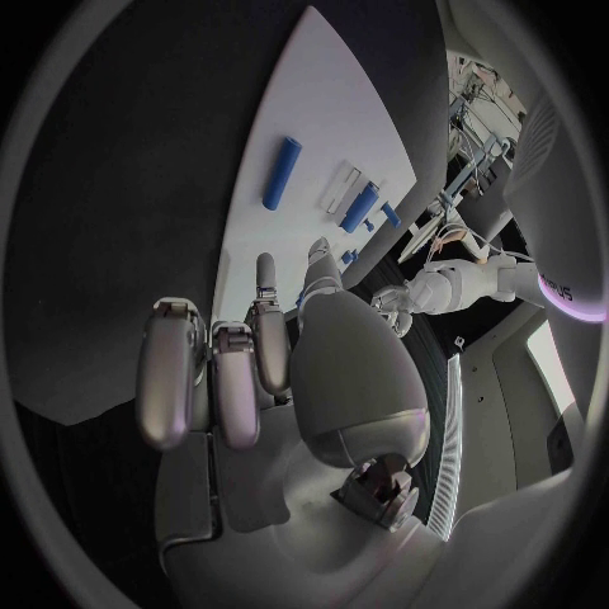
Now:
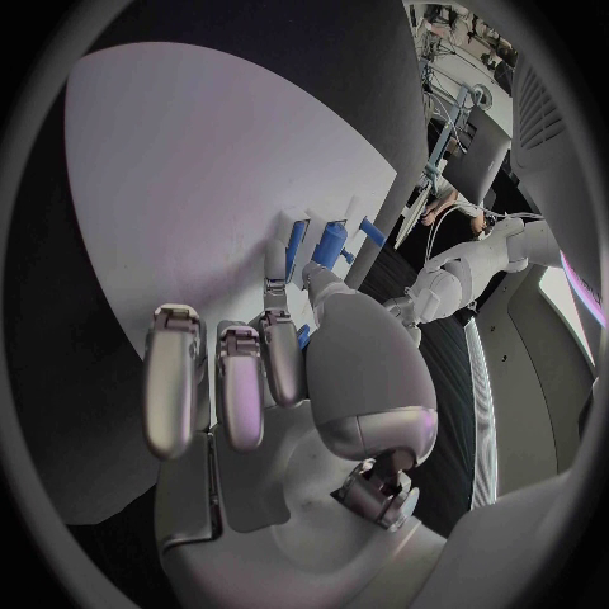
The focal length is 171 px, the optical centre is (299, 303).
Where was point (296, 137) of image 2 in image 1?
[368, 116]
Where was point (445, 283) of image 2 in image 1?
[439, 282]
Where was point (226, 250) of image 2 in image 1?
[315, 157]
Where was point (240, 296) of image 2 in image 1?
[304, 200]
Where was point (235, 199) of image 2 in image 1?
[332, 130]
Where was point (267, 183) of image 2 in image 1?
[348, 132]
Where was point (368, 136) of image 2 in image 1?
[404, 138]
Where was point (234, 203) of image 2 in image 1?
[331, 132]
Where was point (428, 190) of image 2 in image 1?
[439, 218]
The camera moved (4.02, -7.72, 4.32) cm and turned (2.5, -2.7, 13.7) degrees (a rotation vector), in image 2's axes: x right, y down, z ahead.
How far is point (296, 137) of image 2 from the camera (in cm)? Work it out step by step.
Match in image 1: (368, 116)
Lens distortion: too large to triangulate
Estimated depth ~ 8.4 cm
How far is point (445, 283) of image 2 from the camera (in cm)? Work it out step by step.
Match in image 1: (439, 282)
Lens distortion: too large to triangulate
Estimated depth ~ 27.9 cm
